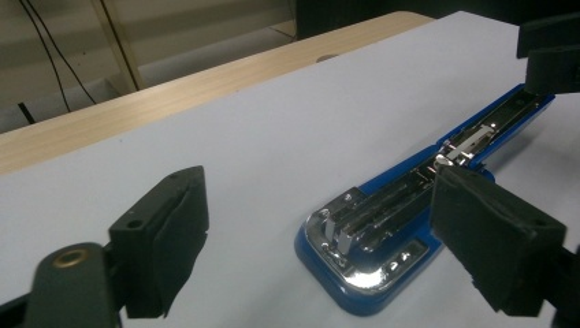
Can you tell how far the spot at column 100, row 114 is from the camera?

roughly 11.6 in

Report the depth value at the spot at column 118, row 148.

roughly 8.9 in

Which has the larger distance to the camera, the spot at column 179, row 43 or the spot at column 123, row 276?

the spot at column 179, row 43

